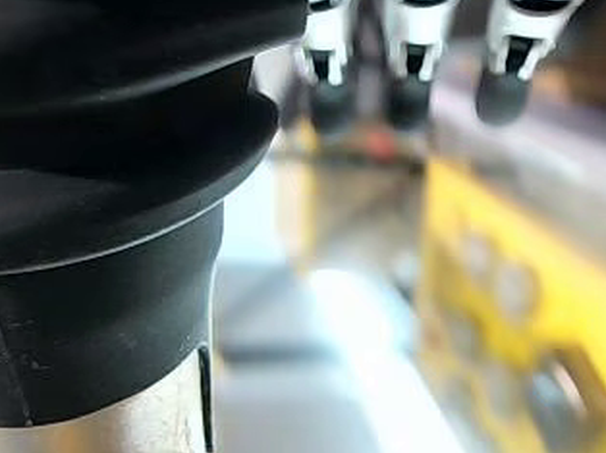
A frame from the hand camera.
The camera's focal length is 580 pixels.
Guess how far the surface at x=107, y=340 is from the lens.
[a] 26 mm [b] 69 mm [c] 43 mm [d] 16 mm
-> [b]
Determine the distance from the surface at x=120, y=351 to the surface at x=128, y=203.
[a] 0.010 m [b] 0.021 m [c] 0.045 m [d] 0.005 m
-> [b]
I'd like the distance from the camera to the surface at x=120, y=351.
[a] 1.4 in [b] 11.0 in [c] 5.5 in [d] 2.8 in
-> [d]
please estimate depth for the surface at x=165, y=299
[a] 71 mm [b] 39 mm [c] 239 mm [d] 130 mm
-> [a]
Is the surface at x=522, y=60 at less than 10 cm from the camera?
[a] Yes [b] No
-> [b]
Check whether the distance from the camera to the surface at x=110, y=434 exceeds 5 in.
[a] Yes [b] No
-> [b]
